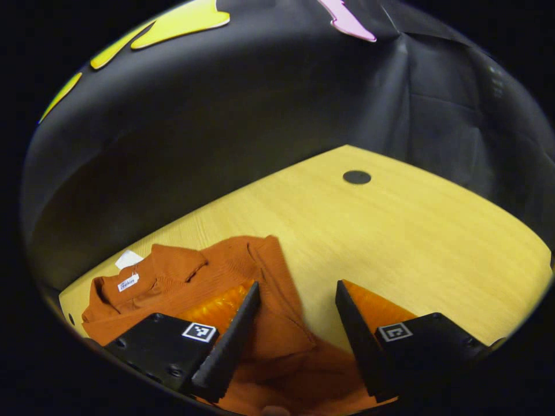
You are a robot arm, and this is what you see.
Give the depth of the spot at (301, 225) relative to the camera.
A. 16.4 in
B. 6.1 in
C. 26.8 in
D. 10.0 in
D

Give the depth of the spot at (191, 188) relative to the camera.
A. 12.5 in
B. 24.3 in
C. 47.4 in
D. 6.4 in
A

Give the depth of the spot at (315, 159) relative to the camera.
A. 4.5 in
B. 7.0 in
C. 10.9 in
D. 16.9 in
D

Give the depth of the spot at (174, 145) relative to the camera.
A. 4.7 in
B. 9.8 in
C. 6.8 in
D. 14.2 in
B

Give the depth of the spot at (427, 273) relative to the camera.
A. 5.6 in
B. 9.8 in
A

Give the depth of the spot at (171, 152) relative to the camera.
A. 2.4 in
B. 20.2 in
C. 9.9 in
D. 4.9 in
C

